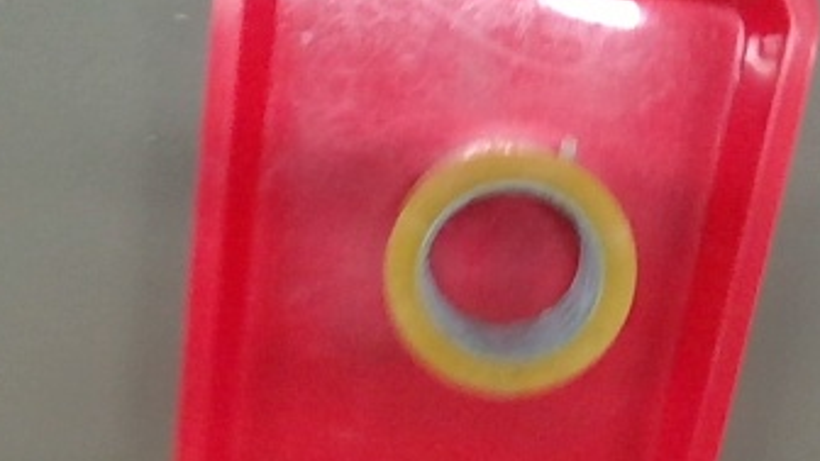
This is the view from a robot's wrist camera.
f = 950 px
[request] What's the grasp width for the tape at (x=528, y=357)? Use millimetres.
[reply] About 110 mm, judging by the image.
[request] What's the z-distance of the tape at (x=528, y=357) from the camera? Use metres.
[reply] Maybe 0.432 m.
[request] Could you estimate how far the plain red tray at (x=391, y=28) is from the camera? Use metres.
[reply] Somewhere near 0.441 m.
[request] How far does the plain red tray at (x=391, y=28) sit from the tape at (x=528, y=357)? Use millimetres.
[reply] Just about 166 mm.
